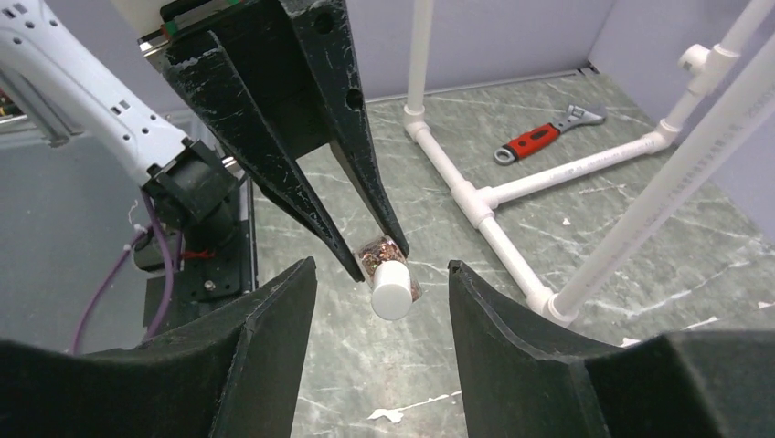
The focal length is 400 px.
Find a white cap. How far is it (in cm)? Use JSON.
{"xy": [391, 296], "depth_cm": 15.6}
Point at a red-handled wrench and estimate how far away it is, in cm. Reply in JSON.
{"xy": [534, 140], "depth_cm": 65.0}
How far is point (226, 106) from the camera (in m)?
0.14
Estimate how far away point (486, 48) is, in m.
0.76
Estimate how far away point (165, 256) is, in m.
0.43
